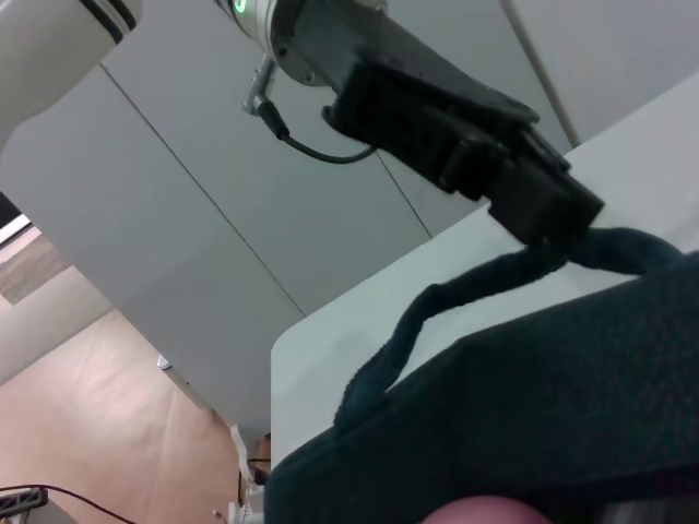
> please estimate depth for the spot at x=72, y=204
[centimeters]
144.3 centimeters
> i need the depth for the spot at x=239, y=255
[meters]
1.536 meters
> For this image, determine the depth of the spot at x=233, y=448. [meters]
1.949 meters
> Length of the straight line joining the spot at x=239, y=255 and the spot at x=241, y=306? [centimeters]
14.1 centimeters
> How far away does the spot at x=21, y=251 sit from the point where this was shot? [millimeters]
5376 millimeters
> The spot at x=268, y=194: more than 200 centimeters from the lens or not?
no
